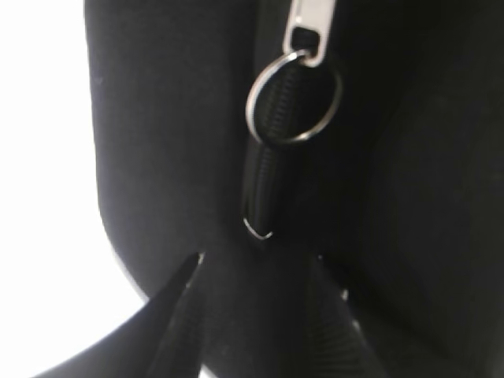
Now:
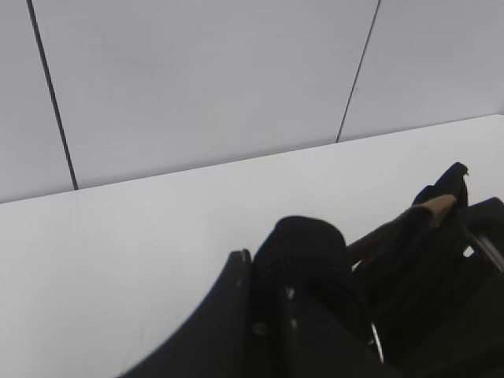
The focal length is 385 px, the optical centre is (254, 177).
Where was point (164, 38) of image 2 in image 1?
out of view
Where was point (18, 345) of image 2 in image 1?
out of view
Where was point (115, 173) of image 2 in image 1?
out of view
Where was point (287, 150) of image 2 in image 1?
out of view
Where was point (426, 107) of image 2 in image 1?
out of view
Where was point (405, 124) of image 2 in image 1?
out of view
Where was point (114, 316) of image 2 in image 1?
out of view
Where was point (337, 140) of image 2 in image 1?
out of view
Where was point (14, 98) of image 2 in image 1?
out of view
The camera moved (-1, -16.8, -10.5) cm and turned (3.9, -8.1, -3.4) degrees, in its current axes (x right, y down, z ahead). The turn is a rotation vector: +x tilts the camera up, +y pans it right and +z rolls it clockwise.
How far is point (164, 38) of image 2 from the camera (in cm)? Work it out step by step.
Same point in image 1: out of view, so can't triangulate
Estimated depth ≈ 41.8 cm
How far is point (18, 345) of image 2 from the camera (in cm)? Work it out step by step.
Same point in image 1: out of view, so can't triangulate
Estimated depth ≈ 34.7 cm
